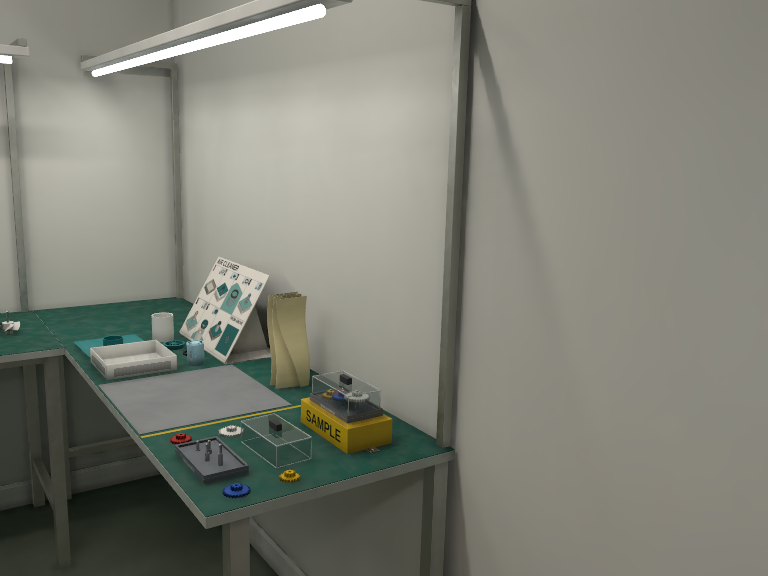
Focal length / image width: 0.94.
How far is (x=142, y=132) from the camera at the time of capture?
2945 millimetres

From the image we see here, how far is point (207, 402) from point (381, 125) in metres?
0.836

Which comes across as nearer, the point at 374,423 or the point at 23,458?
the point at 374,423

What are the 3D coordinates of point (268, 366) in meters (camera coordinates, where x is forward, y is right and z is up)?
(2.199, -0.352, -0.239)

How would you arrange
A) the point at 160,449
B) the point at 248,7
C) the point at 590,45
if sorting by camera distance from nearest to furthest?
the point at 590,45
the point at 248,7
the point at 160,449

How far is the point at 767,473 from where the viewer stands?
3.414 ft

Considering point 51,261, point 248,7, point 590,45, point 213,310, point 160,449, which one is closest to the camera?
point 590,45

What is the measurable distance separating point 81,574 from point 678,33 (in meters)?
2.443

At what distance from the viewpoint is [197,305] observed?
252.8 centimetres

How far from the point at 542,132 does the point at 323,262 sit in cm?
89.6

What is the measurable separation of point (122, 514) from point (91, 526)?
0.422 ft

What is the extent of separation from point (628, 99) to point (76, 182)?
231.2 centimetres

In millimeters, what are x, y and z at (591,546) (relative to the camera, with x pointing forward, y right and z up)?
(1329, 382, -475)

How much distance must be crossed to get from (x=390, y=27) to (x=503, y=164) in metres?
0.511

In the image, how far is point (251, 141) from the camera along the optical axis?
2411 mm

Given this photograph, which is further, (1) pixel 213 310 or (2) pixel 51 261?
(2) pixel 51 261

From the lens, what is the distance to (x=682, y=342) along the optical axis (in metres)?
1.137

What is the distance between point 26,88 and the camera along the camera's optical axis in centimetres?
268.4

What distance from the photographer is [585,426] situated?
51.80 inches

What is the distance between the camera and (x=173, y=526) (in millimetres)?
2798

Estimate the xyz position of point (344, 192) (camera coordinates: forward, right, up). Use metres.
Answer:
(1.945, -0.106, 0.257)

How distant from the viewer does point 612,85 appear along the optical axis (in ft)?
3.949

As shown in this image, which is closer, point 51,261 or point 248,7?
point 248,7
